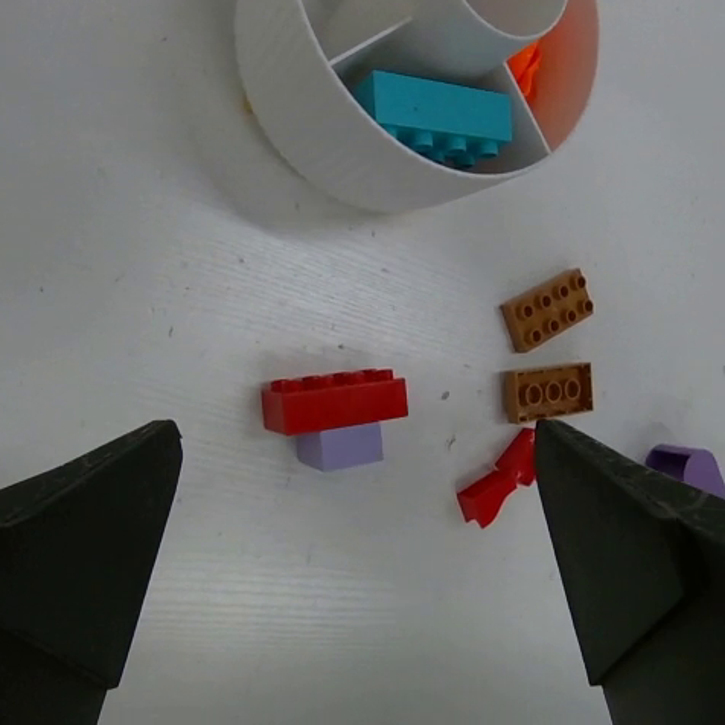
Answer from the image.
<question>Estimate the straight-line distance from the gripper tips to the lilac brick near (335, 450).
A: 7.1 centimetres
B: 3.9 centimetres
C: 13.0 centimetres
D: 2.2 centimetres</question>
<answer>C</answer>
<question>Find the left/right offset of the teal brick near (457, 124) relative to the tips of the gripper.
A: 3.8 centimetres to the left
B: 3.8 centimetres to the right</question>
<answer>B</answer>
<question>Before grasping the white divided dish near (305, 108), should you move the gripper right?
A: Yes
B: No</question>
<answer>B</answer>
